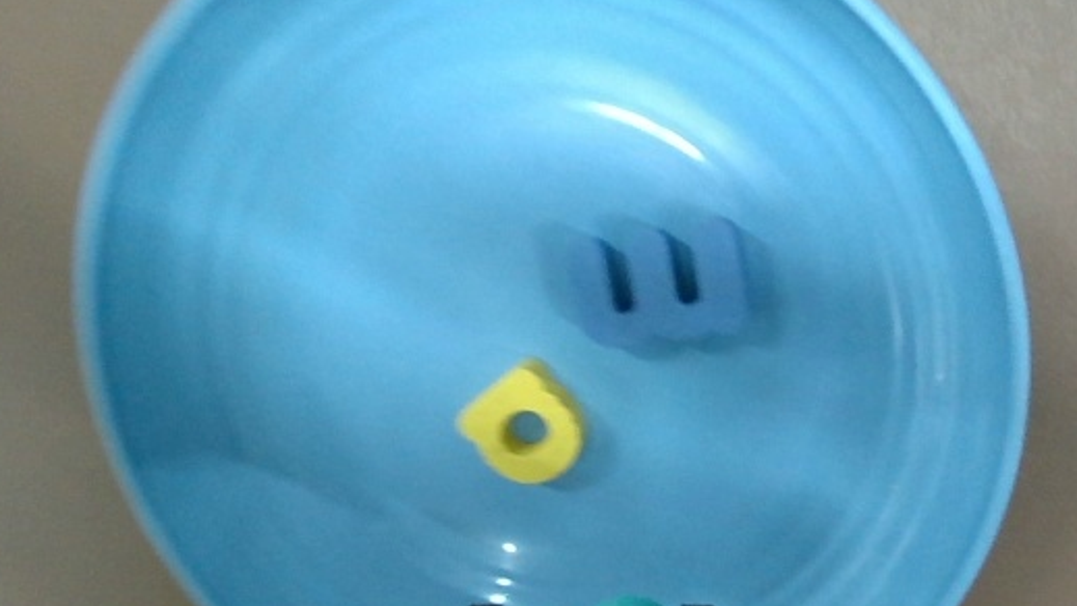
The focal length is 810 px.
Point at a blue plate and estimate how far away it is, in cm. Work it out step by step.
Position in the image: (463, 65)
Opposite edges: (77, 278), (1021, 298)
Apparent span = sqrt((1021 - 77)**2 + (298 - 278)**2) = 944 px
Real span ~ 19.1 cm
Depth = focal length * real span / apparent span = 810 * 19.1 / 944 = 16.4 cm
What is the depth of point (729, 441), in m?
0.180
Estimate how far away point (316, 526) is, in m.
0.198
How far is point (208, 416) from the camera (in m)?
0.191
